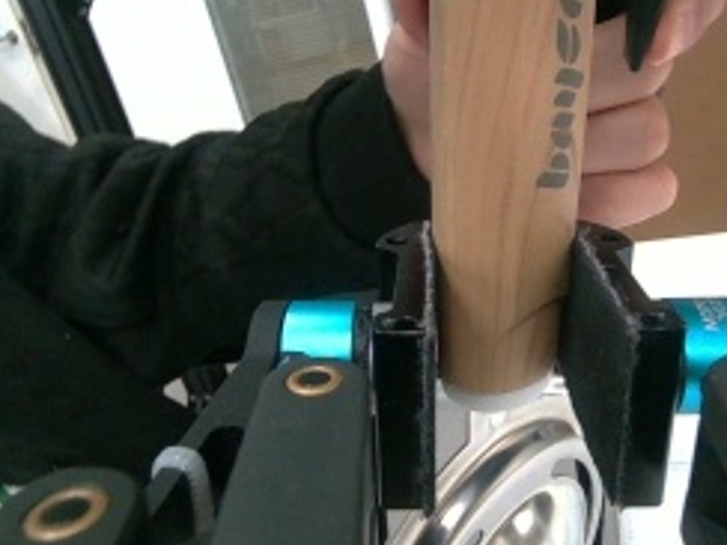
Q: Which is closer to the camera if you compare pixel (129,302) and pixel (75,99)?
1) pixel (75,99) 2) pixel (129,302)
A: 2)
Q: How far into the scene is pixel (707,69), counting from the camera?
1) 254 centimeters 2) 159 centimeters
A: 2)
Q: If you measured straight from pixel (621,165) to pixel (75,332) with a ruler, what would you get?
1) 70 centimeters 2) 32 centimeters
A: 2)
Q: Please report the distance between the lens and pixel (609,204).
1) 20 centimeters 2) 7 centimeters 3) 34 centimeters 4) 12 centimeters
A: 1)
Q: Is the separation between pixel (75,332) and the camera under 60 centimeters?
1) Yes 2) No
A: 1)
